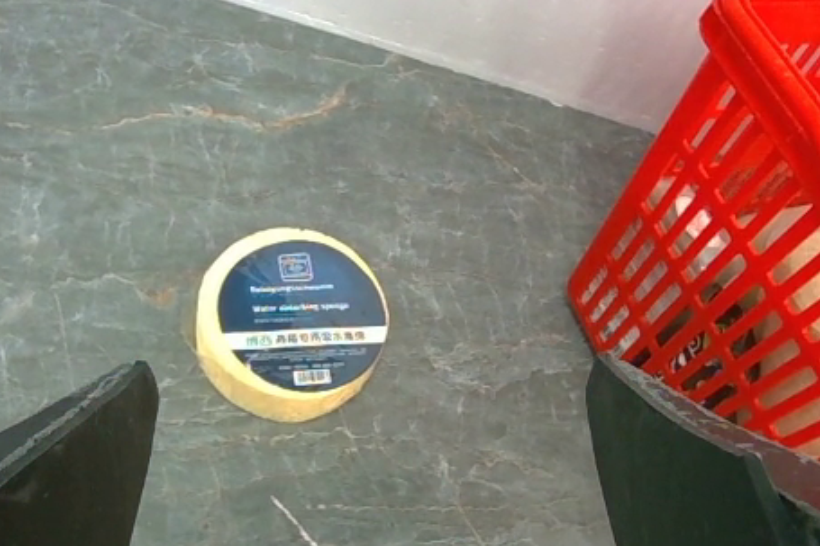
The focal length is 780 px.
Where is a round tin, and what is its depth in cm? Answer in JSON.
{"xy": [291, 323], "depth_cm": 42.6}
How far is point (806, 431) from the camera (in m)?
0.360
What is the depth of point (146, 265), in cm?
46.4
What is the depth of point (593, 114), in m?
0.651
